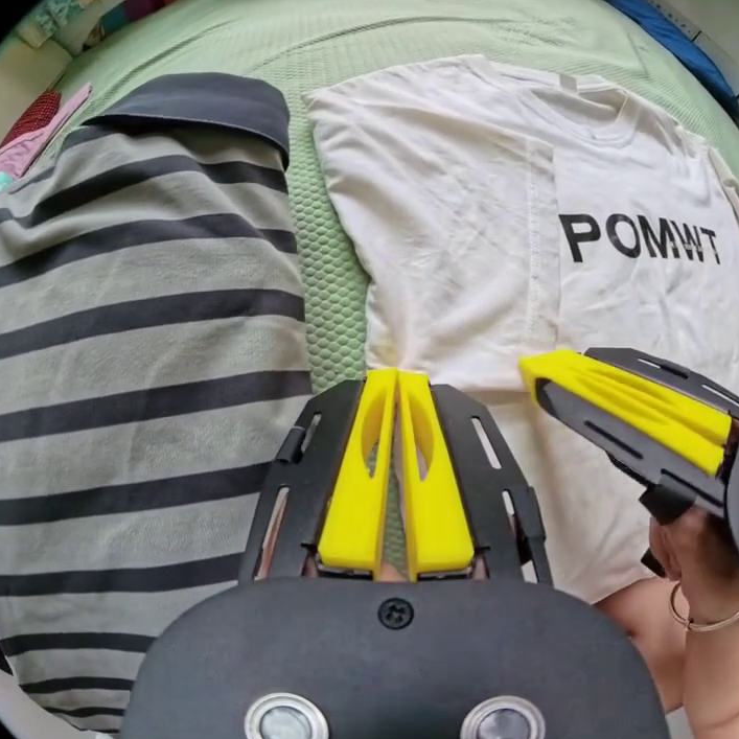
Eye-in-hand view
Depth of point (175, 218) from the viewer? Answer: about 12.8 cm
Find the depth of point (616, 256). Answer: about 22.3 cm
Is point (410, 142) more remote from the camera than point (180, 251)? Write 1 for yes and 0 for no. Answer: 1
Check if point (160, 492) is closer to camera than point (491, 331). Write 1 for yes and 0 for no. Answer: 1
Camera-to-point (584, 500) range? Answer: about 21.4 cm
